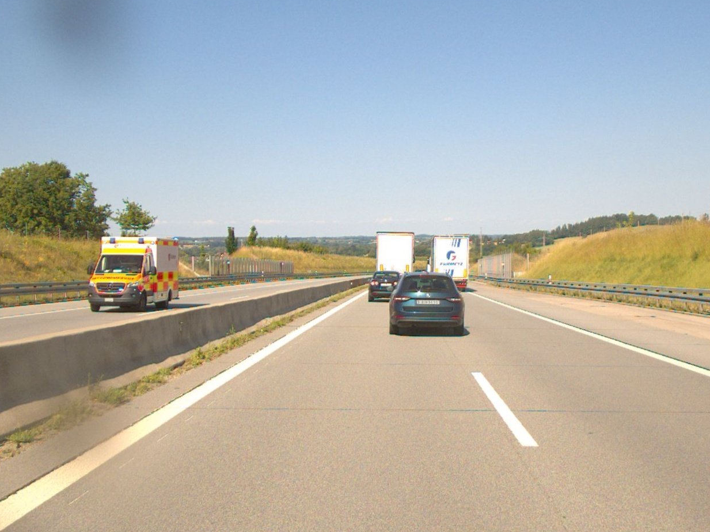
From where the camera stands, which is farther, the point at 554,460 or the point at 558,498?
the point at 554,460

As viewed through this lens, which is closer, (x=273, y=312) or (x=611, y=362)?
(x=611, y=362)

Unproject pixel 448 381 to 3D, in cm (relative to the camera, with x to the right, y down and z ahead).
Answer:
(131, 153, 1290)

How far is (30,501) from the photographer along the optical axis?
20.7ft

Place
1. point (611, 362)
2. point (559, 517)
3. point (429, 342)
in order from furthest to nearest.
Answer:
point (429, 342), point (611, 362), point (559, 517)

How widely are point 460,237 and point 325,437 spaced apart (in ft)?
194

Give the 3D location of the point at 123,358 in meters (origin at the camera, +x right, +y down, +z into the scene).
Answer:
(-3.01, 1.15, 12.36)

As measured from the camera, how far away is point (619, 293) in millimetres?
46230

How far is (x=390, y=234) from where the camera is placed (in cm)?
6382

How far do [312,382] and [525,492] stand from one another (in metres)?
6.50

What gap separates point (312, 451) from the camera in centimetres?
788

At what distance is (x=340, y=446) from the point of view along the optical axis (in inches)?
323

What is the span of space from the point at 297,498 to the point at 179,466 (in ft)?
4.73

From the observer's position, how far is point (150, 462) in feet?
24.5

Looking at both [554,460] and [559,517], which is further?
[554,460]

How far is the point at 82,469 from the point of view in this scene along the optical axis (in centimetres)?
725

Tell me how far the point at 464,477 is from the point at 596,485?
3.14 ft

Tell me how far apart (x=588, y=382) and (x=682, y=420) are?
10.8 ft

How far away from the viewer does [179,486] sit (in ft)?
21.8

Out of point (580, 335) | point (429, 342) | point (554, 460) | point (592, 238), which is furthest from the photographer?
point (592, 238)

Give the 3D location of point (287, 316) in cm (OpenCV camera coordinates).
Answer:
(-197, 140, 2765)

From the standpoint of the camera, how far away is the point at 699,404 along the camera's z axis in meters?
10.6

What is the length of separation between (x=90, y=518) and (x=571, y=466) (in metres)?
3.61
